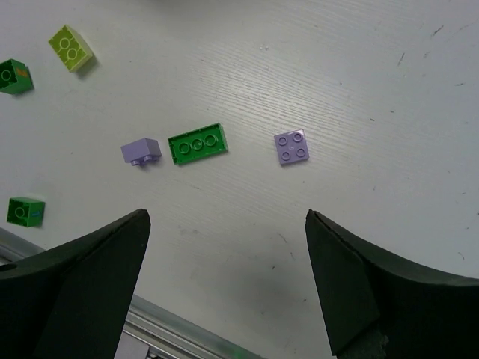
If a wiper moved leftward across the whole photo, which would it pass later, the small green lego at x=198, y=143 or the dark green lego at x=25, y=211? the dark green lego
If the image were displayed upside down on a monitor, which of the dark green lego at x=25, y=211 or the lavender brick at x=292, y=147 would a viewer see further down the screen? the lavender brick
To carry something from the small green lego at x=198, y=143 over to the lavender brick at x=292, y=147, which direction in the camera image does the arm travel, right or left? right
